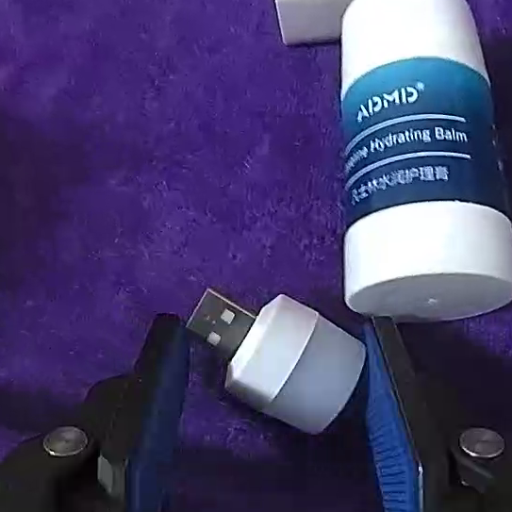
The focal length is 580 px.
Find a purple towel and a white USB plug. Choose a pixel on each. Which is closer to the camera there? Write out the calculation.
Purple towel: pixel (102, 136), depth ≈ 16.9 cm
White USB plug: pixel (290, 361), depth ≈ 10.6 cm
Compare the depths: 10.6 < 16.9
Closer: white USB plug
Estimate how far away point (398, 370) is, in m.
0.096
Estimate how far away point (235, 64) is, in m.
0.175
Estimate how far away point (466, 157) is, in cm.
11.0
